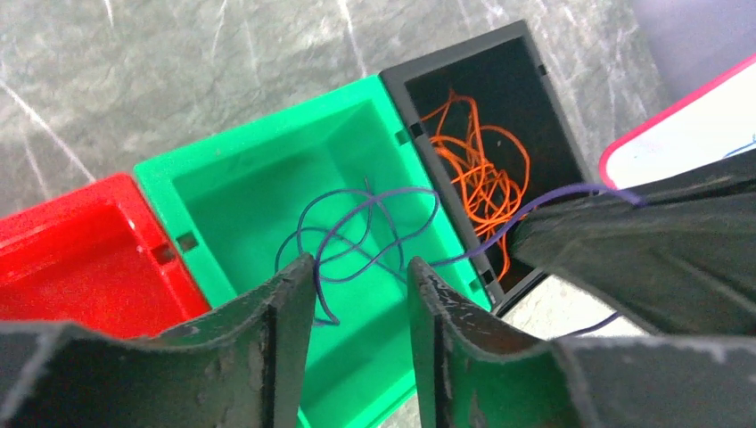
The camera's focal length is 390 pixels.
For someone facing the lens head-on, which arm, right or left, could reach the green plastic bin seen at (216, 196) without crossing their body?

right

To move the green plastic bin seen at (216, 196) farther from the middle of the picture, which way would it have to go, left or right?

left

